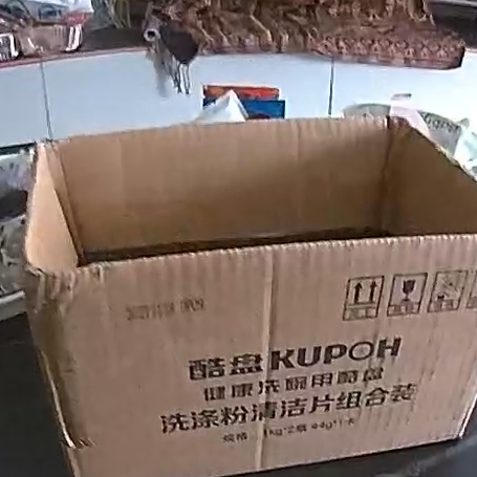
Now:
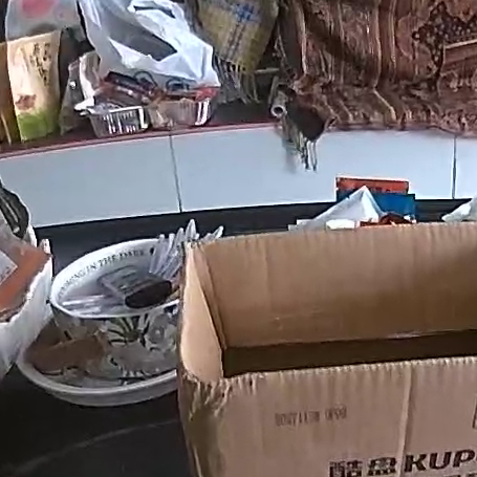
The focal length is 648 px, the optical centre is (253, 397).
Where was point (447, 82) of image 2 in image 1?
[326, 8]
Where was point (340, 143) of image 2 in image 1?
[213, 66]
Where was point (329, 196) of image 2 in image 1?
[197, 109]
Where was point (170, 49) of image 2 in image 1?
out of view
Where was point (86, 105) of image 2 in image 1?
out of view
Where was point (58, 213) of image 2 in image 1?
out of view
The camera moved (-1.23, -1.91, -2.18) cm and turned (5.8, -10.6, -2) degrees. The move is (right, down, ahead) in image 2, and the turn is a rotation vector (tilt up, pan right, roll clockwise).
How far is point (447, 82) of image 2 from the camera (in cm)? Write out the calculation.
Match in image 1: (326, 8)
Lens distortion: too large to triangulate
Depth ≈ 147.5 cm
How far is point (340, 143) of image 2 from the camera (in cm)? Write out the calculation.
Match in image 1: (213, 66)
Lens distortion: too large to triangulate
Depth ≈ 136.6 cm
